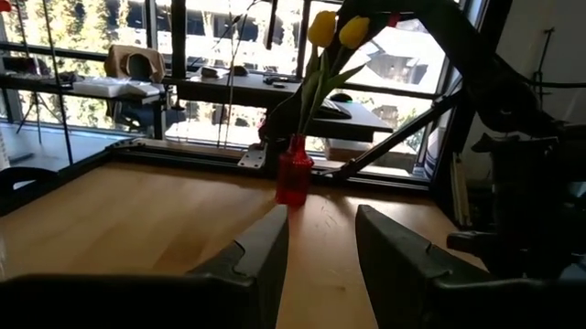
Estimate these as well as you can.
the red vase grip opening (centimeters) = 5.9
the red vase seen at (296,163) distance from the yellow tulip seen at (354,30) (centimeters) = 23.4
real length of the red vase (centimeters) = 13.2
